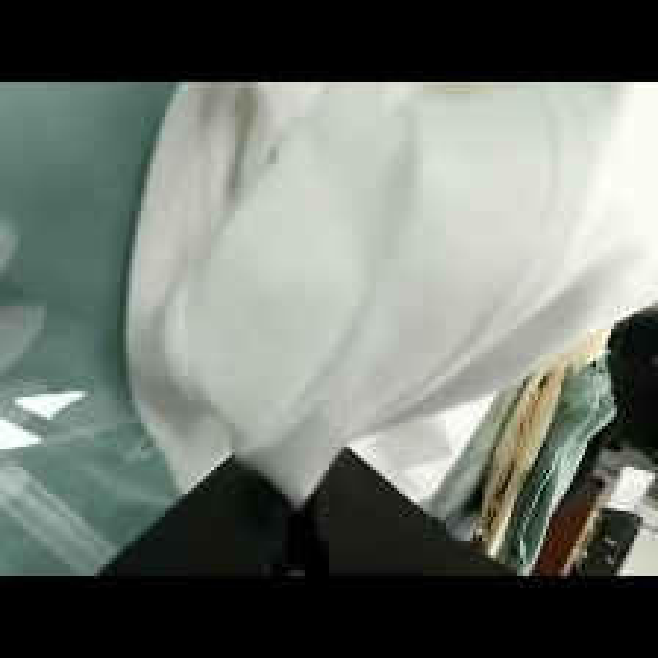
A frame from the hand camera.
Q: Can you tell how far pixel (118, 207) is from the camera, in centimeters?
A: 15.7 cm
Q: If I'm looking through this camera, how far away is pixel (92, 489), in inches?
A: 7.5 in
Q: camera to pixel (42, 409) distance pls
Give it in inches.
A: 6.4 in
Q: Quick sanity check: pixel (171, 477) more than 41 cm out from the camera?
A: Nope
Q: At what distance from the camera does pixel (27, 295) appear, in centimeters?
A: 14.6 cm
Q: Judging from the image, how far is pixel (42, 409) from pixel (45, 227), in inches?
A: 1.8 in
